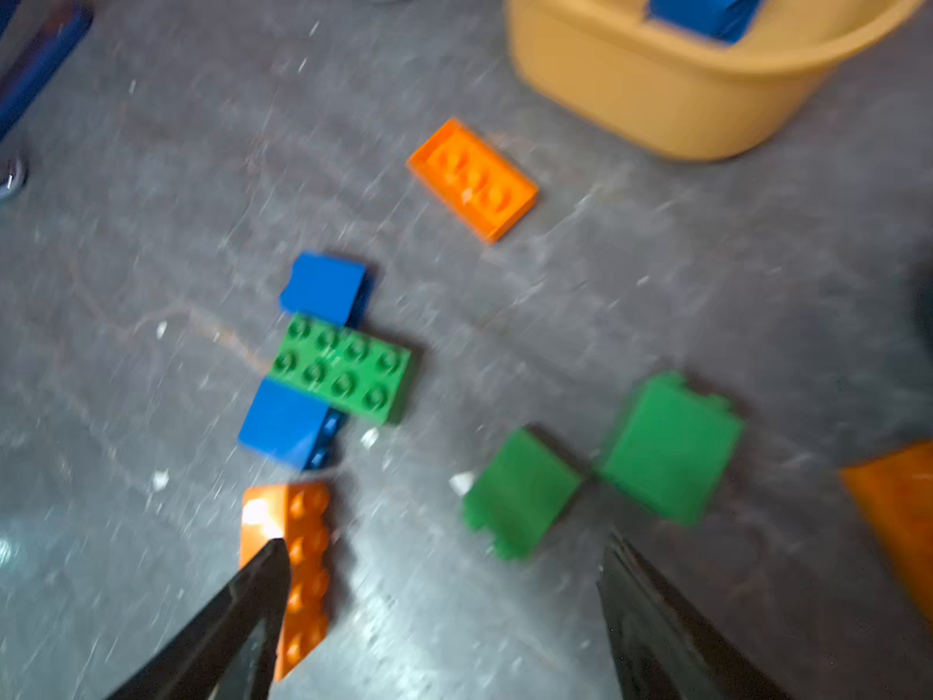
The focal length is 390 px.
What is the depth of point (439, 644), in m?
0.163
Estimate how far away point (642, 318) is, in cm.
18.0
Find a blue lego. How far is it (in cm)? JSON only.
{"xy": [291, 424], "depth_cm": 18.2}
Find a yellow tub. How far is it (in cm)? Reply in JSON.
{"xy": [692, 95], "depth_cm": 15.3}
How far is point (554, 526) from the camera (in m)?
0.166
